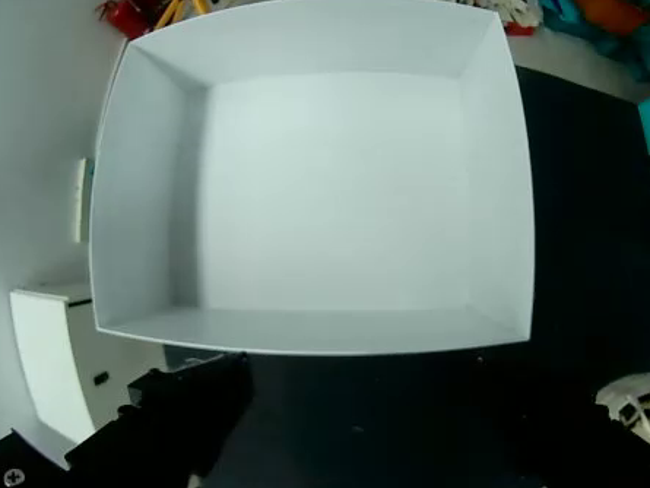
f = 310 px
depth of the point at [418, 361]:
13.2 inches
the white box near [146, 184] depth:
12.4 inches
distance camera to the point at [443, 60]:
11.6 inches
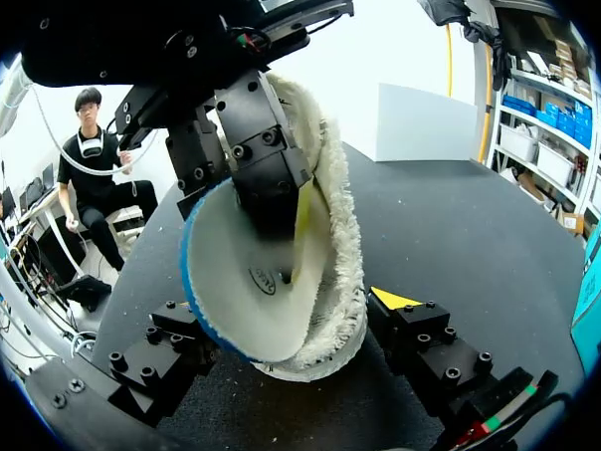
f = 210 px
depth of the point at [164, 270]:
6.2 inches
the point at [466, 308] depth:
4.3 inches
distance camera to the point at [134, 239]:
52.9 inches
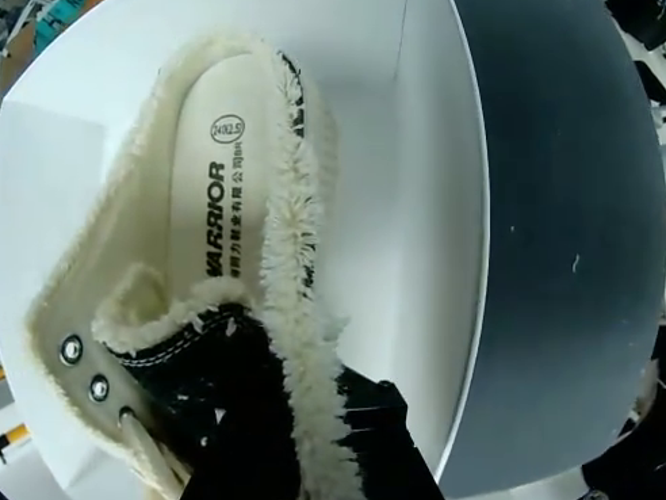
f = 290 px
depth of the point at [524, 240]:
7.2 inches
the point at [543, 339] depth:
7.2 inches
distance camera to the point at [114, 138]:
8.5 inches
